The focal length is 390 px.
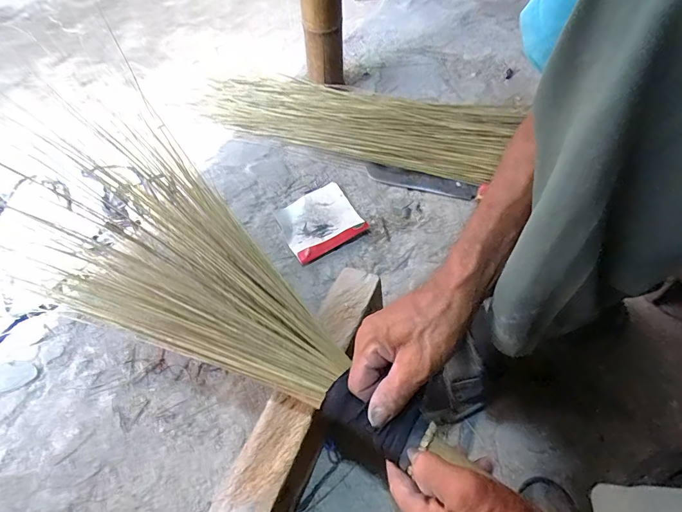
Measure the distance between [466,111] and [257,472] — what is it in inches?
26.97

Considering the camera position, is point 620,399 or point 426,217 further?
point 426,217

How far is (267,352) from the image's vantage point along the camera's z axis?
377mm

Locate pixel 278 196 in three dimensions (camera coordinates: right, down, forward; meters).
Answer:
(-0.115, -0.109, 0.721)

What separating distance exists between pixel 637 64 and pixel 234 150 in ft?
2.401

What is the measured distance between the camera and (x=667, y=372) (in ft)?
1.513

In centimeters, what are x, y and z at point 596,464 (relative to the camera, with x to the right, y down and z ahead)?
(27.3, 22.3, 42.0)

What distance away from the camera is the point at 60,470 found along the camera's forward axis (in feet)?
1.549

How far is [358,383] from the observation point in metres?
0.335

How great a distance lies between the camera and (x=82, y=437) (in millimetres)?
493

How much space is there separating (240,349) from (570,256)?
0.961 ft

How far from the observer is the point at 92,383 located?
53.1cm

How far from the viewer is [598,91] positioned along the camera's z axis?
0.576ft

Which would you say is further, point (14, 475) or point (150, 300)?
point (14, 475)

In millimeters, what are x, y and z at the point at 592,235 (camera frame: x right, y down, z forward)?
(144, -12, 225)

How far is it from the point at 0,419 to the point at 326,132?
676mm

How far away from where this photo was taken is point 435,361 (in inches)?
12.24

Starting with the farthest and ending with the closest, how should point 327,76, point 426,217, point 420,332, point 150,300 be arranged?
point 327,76
point 426,217
point 150,300
point 420,332

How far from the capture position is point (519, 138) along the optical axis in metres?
0.367

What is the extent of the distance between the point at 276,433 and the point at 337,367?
0.100 m

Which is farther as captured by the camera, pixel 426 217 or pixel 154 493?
pixel 426 217

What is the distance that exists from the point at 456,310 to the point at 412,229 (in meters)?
0.343

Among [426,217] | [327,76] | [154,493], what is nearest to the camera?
[154,493]
